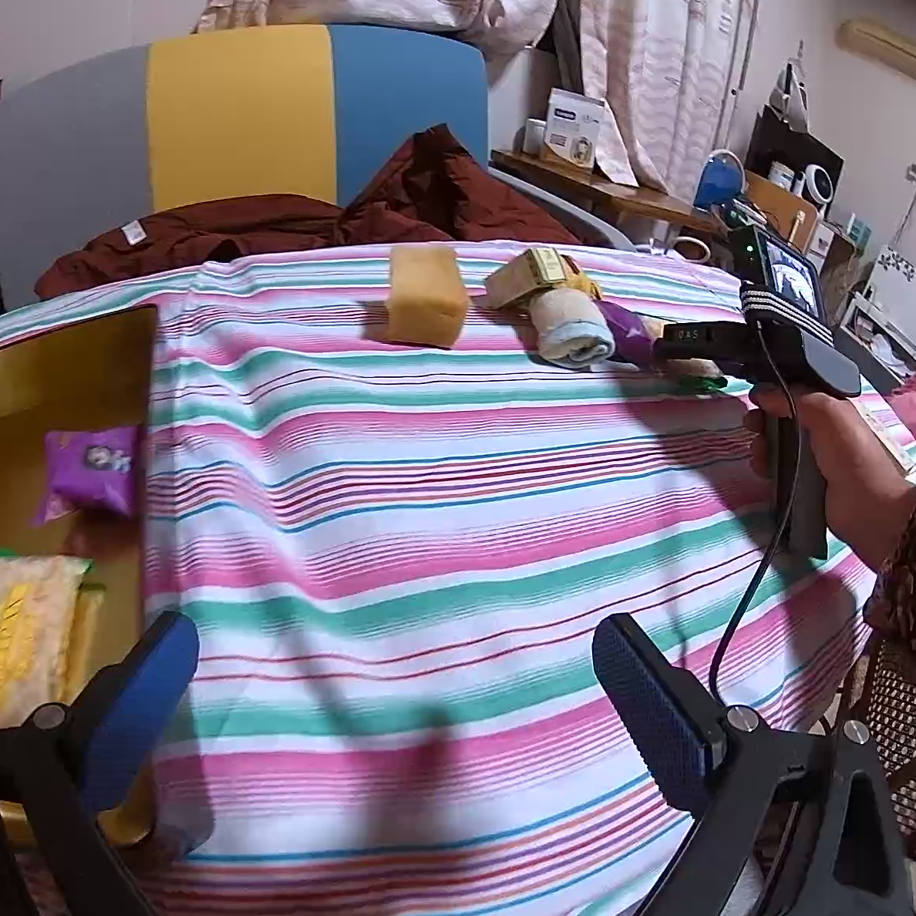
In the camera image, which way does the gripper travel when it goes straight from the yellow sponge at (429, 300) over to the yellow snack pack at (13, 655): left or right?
Left

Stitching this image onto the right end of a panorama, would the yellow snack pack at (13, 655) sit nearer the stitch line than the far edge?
Yes

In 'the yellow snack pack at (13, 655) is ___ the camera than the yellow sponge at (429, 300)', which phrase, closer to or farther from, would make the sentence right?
Closer to

